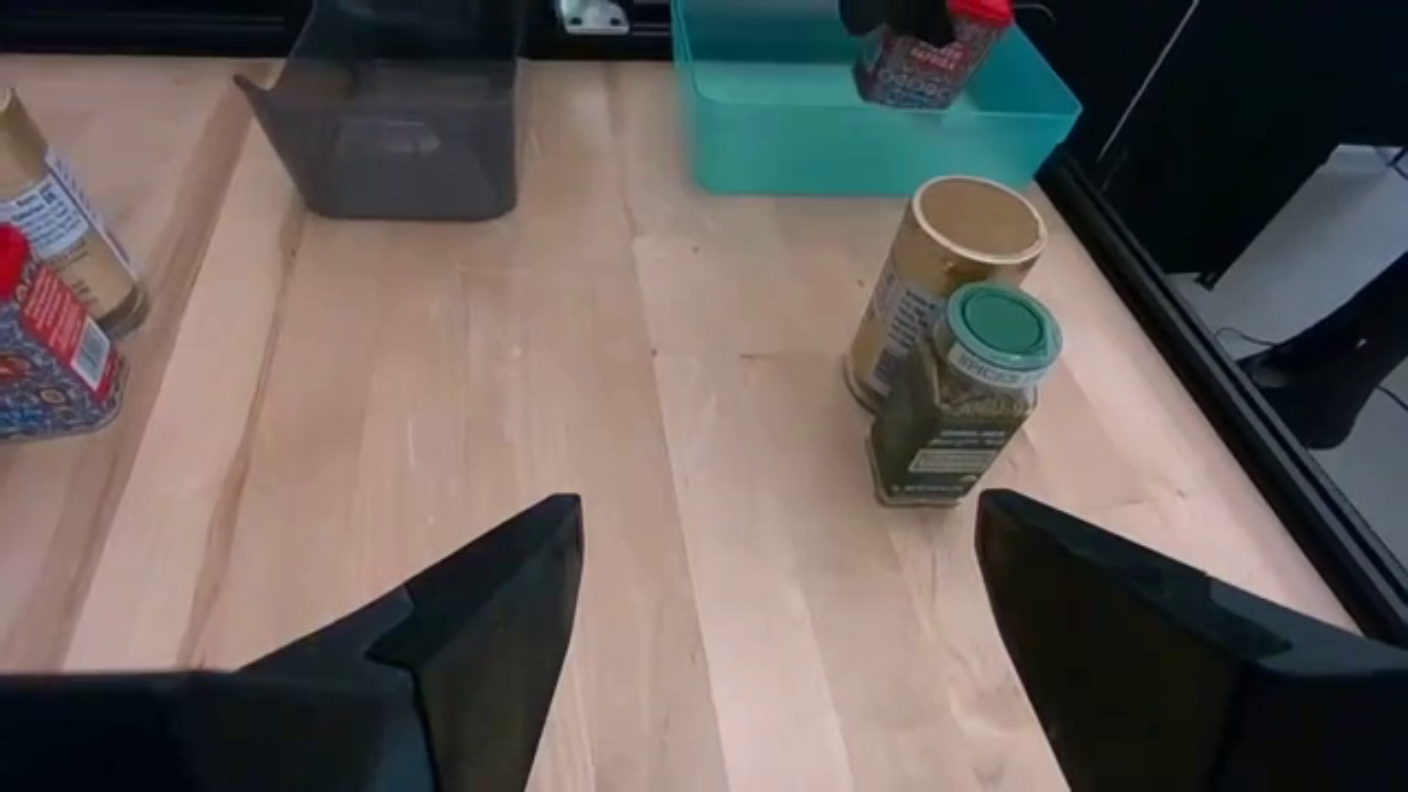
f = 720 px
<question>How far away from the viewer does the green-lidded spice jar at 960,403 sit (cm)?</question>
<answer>around 27.3 centimetres</answer>
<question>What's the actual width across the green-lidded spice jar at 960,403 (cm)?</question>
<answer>around 5.1 centimetres</answer>
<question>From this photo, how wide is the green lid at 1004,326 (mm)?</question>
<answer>around 42 millimetres</answer>
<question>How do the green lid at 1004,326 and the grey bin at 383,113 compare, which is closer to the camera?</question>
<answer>the green lid</answer>
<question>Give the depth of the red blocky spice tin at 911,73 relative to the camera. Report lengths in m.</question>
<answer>around 0.432 metres</answer>
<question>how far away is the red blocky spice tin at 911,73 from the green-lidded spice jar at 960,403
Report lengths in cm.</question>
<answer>around 25.6 centimetres</answer>
